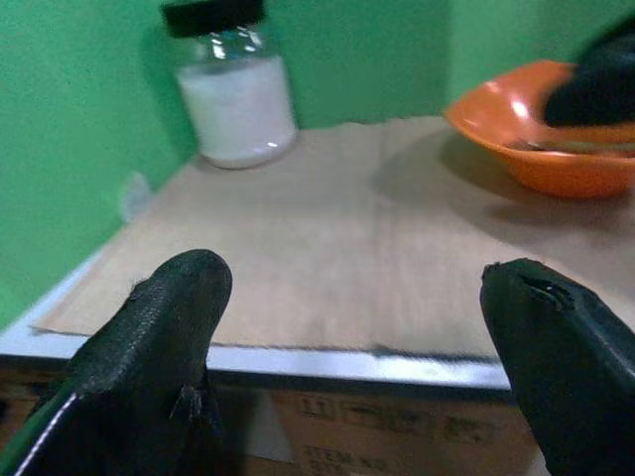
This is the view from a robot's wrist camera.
Ranking the point at (52, 178) and the point at (214, 119) by depth, the farther comes out as the point at (214, 119).
Of the point at (388, 209) and the point at (195, 335), the more distant from the viewpoint is the point at (388, 209).
From the viewpoint of this photo, the point at (32, 316) is 11.0 inches away.
In this image, the depth of the point at (197, 22) is roughly 13.0 inches.
The depth of the point at (569, 407) is 2.7 inches.
